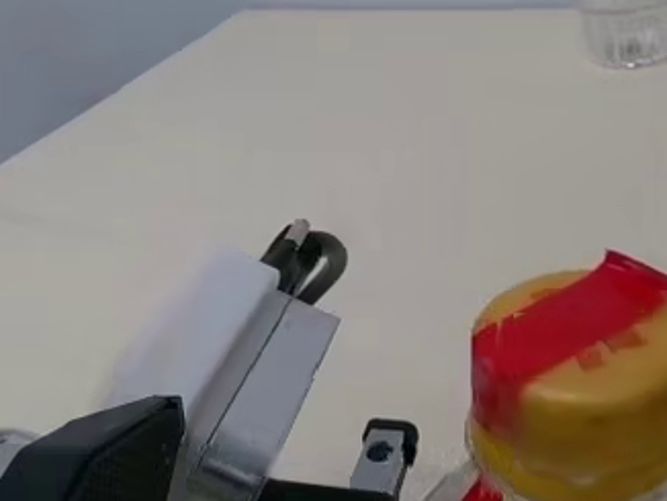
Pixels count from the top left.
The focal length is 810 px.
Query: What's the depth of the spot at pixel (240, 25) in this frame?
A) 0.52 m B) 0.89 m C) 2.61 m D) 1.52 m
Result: B
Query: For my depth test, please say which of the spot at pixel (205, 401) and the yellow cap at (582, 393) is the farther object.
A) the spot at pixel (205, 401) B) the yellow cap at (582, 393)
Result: A
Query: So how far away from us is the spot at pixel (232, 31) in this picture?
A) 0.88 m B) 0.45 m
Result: A
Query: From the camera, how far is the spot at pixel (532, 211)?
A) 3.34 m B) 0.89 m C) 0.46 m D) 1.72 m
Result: C
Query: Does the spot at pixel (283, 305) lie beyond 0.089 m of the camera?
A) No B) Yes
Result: B
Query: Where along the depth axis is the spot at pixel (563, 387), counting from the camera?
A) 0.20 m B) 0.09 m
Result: B
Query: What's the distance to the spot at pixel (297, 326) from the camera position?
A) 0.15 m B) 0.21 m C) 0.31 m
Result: A
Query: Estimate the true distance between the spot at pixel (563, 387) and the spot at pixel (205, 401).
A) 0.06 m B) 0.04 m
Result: A
